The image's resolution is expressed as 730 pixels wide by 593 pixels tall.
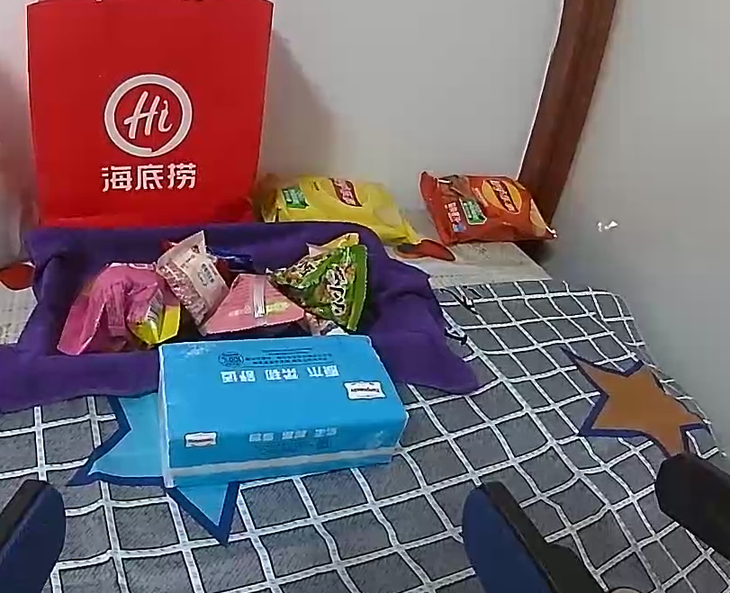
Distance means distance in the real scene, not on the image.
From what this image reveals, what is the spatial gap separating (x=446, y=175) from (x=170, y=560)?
637mm

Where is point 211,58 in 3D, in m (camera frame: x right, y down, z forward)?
(-0.136, -0.227, 0.473)

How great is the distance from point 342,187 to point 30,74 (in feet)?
1.29

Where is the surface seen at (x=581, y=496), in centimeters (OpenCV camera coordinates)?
(17.3, 14.8, 38.7)

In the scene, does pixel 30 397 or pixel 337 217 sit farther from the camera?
pixel 337 217

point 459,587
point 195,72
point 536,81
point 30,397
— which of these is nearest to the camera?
point 459,587

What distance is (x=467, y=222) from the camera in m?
0.73

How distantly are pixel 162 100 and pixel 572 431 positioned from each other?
481mm

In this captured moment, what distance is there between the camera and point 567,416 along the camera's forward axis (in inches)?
18.54

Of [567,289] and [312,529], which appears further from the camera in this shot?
[567,289]

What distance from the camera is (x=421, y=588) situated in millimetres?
298

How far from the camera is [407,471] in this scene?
0.39 meters

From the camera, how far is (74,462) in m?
0.32

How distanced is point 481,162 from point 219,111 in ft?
1.47

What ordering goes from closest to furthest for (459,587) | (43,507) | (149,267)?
(43,507), (459,587), (149,267)

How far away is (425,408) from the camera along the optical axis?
1.470 feet

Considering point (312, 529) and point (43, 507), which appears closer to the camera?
point (43, 507)

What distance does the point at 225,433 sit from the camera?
31.4cm

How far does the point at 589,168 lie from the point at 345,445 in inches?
24.55

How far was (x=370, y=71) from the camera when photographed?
26.19 inches

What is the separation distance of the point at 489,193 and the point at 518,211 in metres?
0.05

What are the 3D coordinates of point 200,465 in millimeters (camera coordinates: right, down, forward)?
(-101, 105, 322)

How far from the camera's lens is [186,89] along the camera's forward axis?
482 mm
